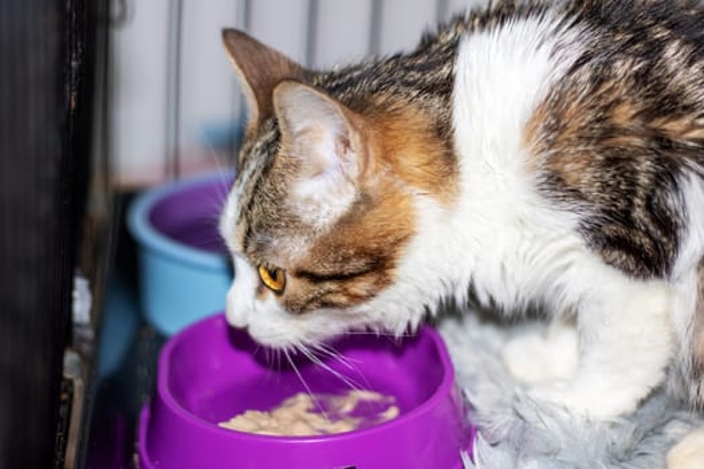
**How far does the bowl rim located at (302, 438) extend at its longest?**
11.3 centimetres

**How far is the light blue water bowl located at (181, 251) from me, looking through this camera?**
69.8 centimetres

**Depth estimate for the bowl rim located at (302, 438), please.**
54.5 centimetres

**need distance the light blue water bowl located at (181, 251) to the bowl rim located at (302, 438)**
17.9 centimetres

